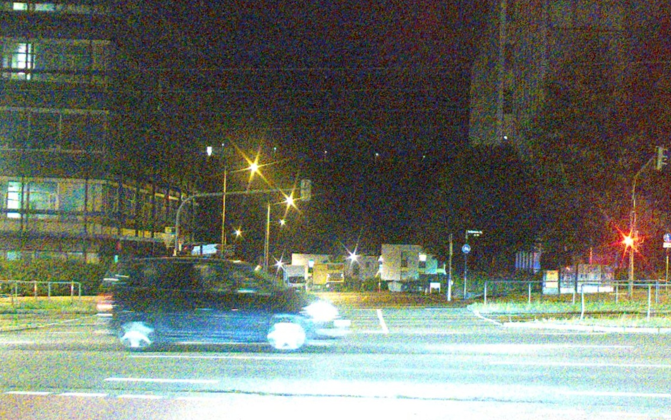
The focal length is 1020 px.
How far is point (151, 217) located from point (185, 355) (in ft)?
176

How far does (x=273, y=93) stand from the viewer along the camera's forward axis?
3189cm

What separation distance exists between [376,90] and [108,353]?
15.1 m

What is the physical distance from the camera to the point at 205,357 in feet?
57.2

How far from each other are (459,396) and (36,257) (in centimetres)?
5325

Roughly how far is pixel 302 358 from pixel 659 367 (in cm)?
586

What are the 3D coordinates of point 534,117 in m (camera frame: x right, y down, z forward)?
(12.66, -5.62, 64.48)

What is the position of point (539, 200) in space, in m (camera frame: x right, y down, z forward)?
(11.86, -0.56, 58.68)

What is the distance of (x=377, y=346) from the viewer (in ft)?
65.1

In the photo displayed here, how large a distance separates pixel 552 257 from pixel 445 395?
49.4 metres

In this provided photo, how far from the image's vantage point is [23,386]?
43.1 ft

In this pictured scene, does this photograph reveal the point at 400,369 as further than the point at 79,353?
No

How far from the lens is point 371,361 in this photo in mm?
16694

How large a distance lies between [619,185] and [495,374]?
3771cm

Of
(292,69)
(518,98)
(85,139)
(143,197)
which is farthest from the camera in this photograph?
(518,98)

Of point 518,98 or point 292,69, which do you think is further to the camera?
point 518,98

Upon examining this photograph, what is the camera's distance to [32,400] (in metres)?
11.7

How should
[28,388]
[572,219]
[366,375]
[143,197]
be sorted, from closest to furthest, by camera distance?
[28,388] < [366,375] < [572,219] < [143,197]

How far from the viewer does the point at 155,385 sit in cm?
1316

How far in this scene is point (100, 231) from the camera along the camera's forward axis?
199 feet

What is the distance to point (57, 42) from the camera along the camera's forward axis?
61272 millimetres

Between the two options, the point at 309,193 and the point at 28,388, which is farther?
the point at 309,193

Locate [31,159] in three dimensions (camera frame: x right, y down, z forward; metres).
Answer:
(-17.45, -2.70, 61.32)
